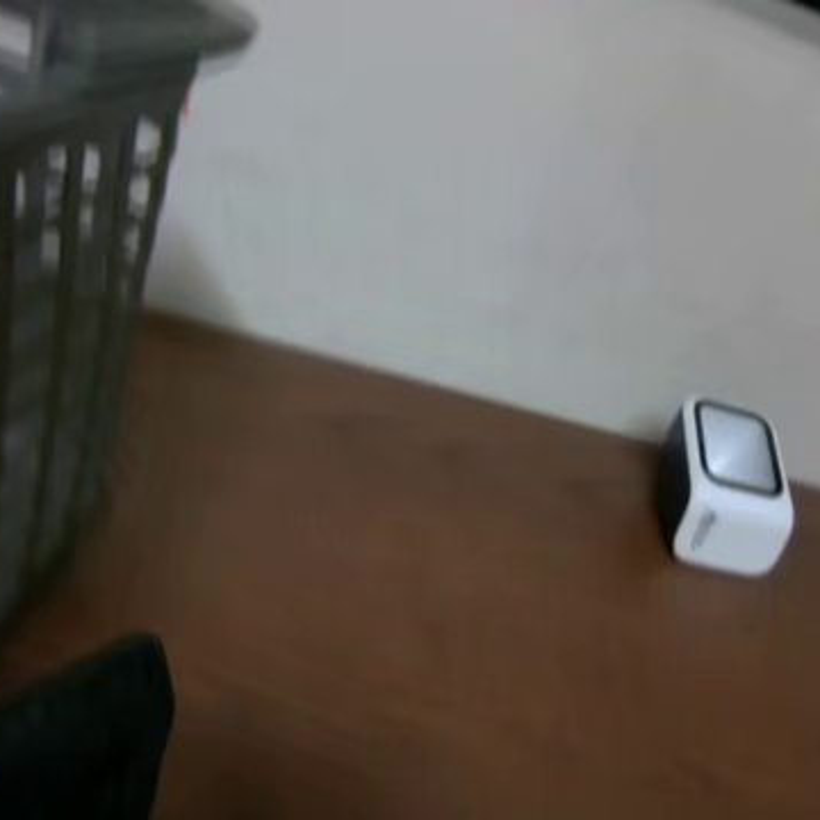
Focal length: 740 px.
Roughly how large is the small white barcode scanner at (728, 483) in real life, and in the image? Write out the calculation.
Actual span: about 13.2 cm
Opposite edges: (711, 569), (743, 410)
Apparent span = sqrt((743 - 711)^2 + (569 - 410)^2) = 162 px
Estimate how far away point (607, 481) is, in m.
0.62
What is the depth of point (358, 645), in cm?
40.8
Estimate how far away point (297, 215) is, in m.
0.58
